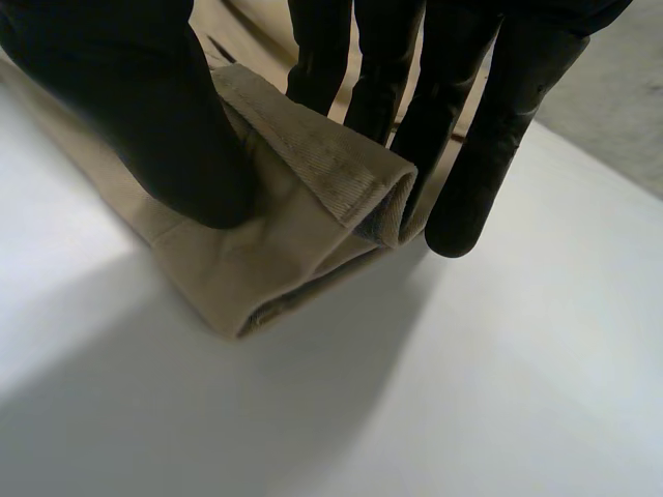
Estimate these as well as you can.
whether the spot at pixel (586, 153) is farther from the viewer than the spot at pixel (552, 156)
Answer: yes
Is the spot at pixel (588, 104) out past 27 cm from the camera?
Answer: yes
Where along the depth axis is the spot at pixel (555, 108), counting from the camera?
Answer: 59 cm
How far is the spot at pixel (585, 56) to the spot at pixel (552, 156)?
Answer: 18 cm
